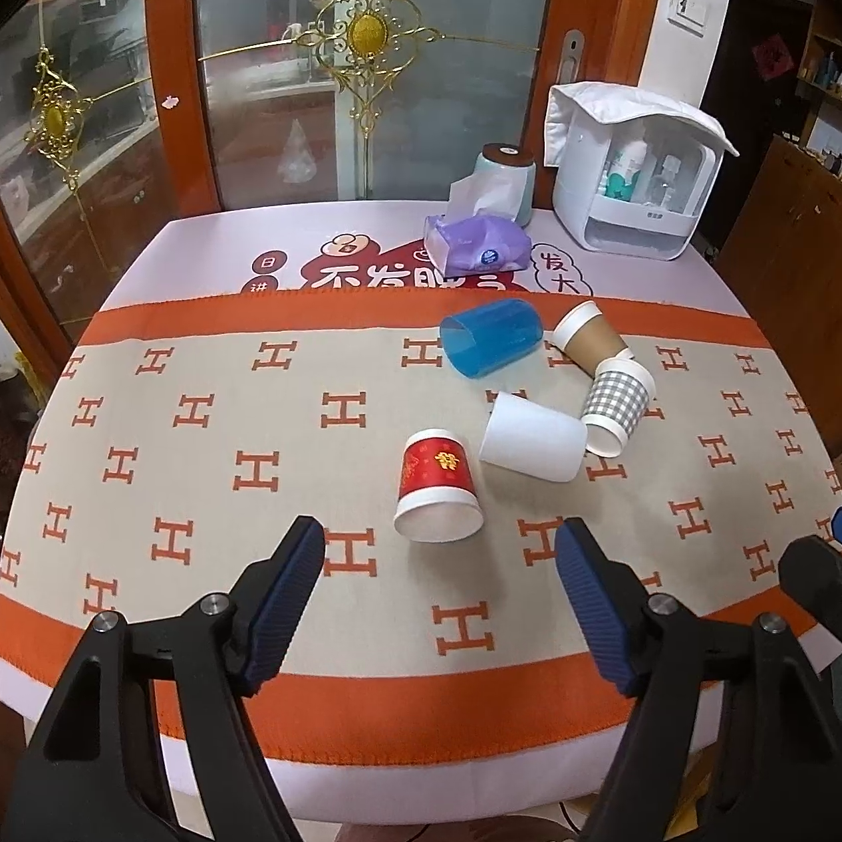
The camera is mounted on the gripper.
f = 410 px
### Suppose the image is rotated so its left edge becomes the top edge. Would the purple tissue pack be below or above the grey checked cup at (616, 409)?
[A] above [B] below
[A]

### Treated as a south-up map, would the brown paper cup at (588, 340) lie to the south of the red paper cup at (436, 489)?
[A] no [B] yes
[B]

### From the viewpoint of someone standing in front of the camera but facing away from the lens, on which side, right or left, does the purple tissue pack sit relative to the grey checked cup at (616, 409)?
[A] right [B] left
[B]

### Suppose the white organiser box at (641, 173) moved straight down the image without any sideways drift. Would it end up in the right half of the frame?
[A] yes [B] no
[A]

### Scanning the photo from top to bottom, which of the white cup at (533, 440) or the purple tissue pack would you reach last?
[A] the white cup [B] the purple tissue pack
[A]

